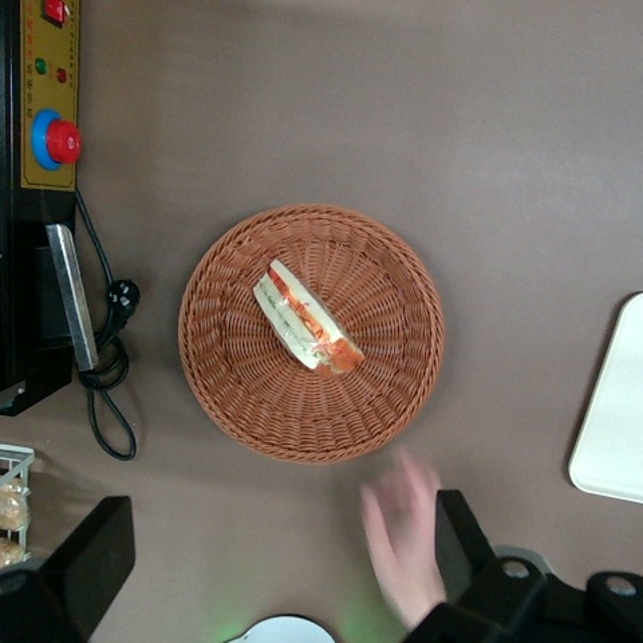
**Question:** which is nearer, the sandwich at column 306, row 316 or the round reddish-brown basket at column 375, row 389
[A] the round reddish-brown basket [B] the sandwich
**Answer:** B

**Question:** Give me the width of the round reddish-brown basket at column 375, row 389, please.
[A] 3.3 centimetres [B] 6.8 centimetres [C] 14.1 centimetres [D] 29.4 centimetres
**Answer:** D

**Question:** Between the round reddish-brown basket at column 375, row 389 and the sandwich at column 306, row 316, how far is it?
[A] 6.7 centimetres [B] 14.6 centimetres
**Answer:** B

